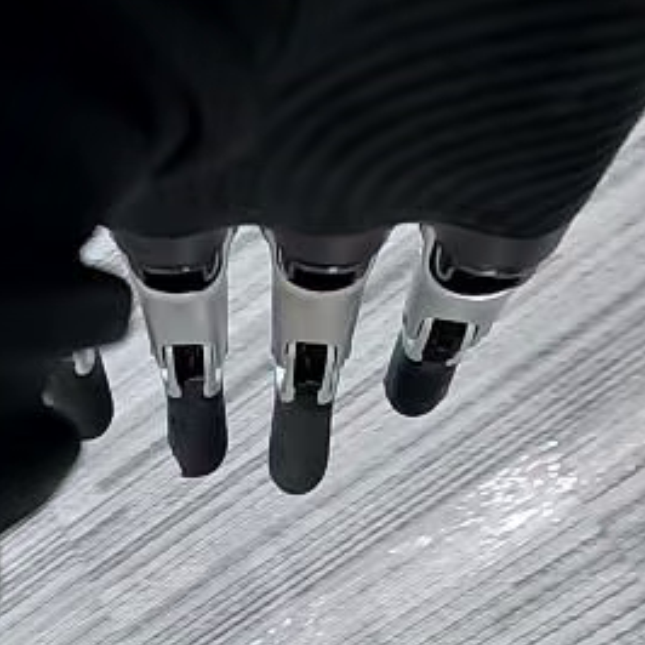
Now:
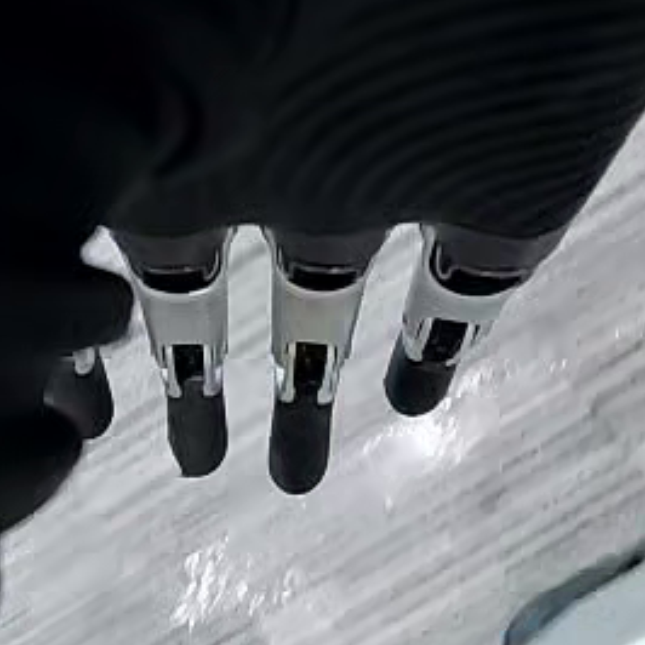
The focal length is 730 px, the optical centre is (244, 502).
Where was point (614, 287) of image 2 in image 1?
[620, 399]
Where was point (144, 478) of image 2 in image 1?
[159, 597]
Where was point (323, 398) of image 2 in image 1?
on the gripper
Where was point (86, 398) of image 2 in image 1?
on the gripper
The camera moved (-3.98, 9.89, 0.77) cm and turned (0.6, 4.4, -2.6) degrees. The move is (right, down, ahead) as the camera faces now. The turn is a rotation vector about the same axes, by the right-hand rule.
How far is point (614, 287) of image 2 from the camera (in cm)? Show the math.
In image 1: (620, 399)
Lens distortion: small
Without the rotation = (620, 399) rotated by (-0.6, -4.4, 2.6) degrees = (555, 426)
Parallax in y = 426 - 287 = 139 px
Pixels from centre = 426 - 502 = -76 px
Depth = (focal length × move down - pixels from centre × move ahead) / parallax = (730 × 9.89 - (-76) × 0.77) / 139 = (7219.7 - (-58.52)) / 139 = 7278.22 / 139 = 52.4 cm
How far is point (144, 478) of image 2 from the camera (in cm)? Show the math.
In image 1: (159, 597)
Lens distortion: small
Without the rotation = (159, 597) rotated by (-0.6, -4.4, 2.6) degrees = (97, 601)
Parallax in y = 601 - 478 = 123 px
Pixels from centre = 601 - 502 = 99 px
Depth = (focal length × move down - pixels from centre × move ahead) / parallax = (730 × 9.89 - 99 × 0.77) / 123 = (7219.7 - 76.23) / 123 = 7143.47 / 123 = 58.1 cm
